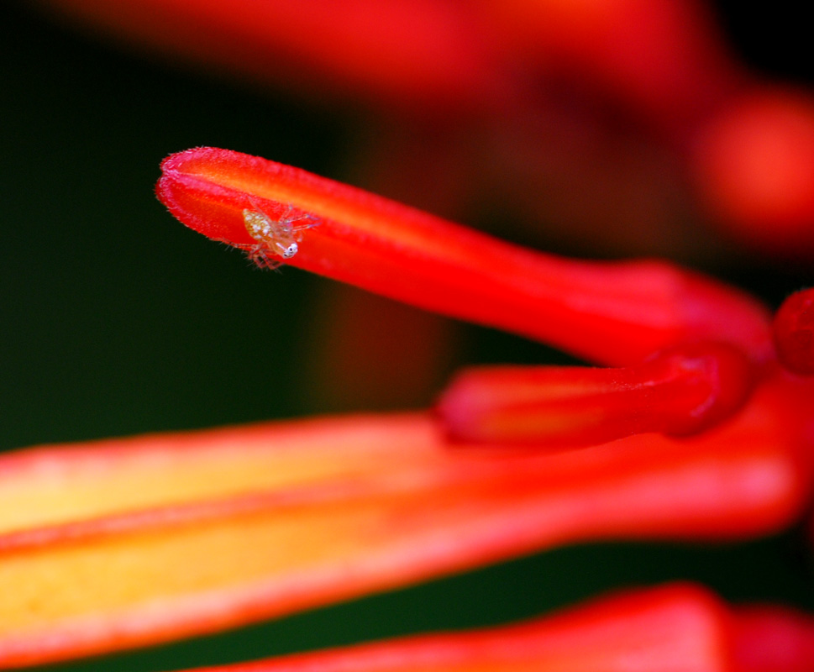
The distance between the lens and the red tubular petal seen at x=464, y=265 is 2 inches.
